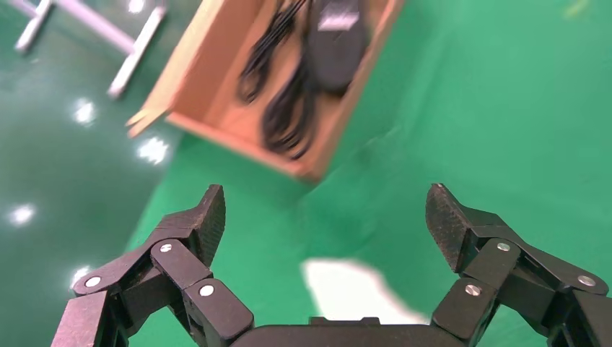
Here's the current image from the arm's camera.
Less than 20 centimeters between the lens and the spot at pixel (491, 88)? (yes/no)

No

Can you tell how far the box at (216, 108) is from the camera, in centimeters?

37.4

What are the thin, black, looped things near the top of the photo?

Bundled black cords

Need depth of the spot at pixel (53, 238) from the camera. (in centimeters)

134.3

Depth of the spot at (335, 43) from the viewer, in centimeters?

32.7

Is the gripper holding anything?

No, its fingers are open and nothing is between them.

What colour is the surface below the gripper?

Mostly green

